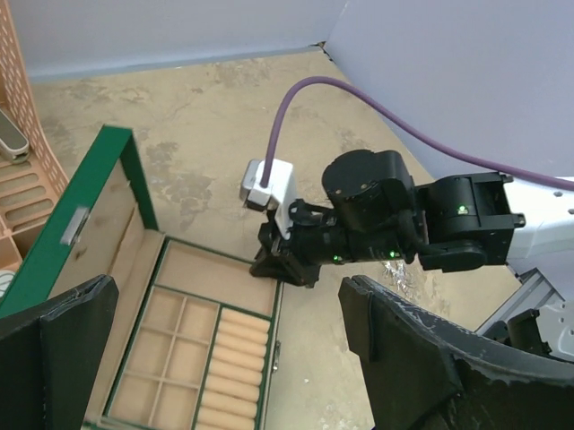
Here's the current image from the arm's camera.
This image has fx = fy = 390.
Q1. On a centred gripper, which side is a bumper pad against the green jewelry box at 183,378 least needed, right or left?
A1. right

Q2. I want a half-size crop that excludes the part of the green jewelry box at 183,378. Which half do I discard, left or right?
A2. left

